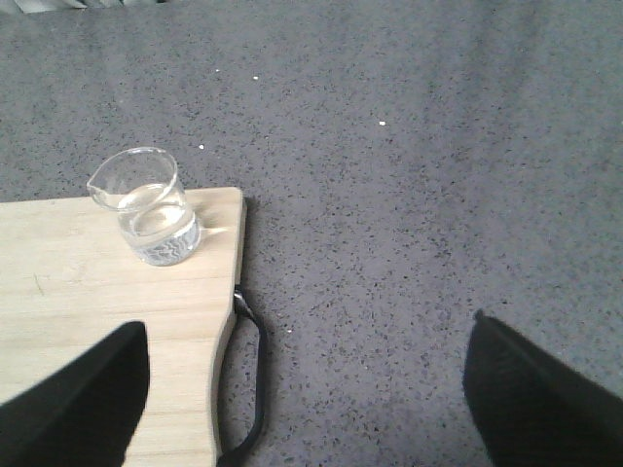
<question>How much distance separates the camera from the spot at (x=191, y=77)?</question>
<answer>about 46.9 cm</answer>
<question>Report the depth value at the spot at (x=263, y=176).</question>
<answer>about 37.3 cm</answer>
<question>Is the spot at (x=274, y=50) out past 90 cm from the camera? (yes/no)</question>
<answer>no</answer>
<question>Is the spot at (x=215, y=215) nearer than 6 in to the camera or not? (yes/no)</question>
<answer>no</answer>
